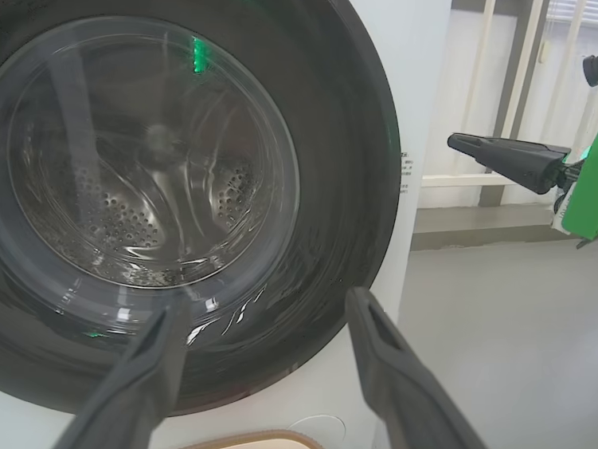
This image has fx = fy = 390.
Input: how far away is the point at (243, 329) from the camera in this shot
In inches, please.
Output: about 16.6 inches
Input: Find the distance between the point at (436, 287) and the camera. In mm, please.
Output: about 1218 millimetres
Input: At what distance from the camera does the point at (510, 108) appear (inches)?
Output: about 64.4 inches
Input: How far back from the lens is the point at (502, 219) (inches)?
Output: about 64.6 inches
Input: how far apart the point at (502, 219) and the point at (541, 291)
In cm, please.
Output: about 49.2 centimetres
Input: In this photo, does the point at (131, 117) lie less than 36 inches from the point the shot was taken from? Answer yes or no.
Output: yes
